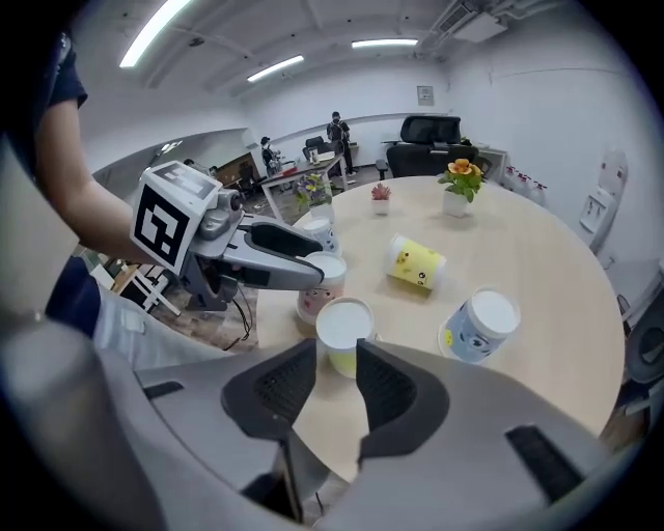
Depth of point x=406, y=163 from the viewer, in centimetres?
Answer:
72.8 centimetres
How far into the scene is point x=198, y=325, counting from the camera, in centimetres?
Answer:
122.8 centimetres
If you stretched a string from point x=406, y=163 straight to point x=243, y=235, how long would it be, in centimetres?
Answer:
91.4 centimetres
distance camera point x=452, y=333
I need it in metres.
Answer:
0.141 metres
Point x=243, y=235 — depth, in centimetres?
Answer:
14.4 centimetres
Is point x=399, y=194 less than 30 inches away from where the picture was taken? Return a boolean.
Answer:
true
